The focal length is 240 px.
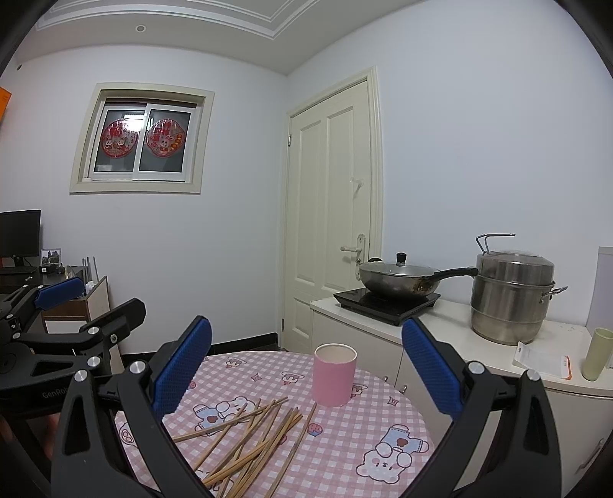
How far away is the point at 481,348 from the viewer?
17.15 inches

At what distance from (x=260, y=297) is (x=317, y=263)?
0.619 meters

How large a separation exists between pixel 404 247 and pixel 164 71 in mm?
2087

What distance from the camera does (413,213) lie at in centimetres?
101.2

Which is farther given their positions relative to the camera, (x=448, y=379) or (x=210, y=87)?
(x=210, y=87)

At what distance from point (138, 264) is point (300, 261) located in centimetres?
116.7

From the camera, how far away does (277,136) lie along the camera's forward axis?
73.17 inches

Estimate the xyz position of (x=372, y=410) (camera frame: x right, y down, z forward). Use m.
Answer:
(0.128, 0.305, 0.362)

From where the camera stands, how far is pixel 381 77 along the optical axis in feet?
3.518

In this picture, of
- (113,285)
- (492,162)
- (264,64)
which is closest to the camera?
(492,162)

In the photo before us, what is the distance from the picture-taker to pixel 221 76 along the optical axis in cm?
149.2

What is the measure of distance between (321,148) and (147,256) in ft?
4.601

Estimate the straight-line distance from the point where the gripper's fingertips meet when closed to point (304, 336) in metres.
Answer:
1.694

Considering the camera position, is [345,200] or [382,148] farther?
[345,200]

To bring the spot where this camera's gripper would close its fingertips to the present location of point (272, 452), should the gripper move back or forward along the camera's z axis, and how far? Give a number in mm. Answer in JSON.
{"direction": "forward", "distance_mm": 130}

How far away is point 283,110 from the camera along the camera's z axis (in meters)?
1.864

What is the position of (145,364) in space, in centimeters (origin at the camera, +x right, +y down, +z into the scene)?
(-5.9, 4.3, 6.6)

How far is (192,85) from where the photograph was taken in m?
1.370

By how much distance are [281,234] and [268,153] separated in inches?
26.91

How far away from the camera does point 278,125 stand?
1.856m

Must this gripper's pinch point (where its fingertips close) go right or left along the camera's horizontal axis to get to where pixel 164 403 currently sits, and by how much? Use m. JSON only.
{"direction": "left", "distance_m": 0.052}

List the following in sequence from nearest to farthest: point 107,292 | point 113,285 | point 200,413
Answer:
point 200,413 → point 107,292 → point 113,285

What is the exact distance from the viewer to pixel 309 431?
313 millimetres

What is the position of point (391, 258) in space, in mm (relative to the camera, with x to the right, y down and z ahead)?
(427, 40, 1116)

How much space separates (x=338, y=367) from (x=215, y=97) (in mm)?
1966

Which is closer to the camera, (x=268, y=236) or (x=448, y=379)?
(x=448, y=379)

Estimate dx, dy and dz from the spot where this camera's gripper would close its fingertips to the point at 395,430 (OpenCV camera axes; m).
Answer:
(0.155, 0.274, 0.169)
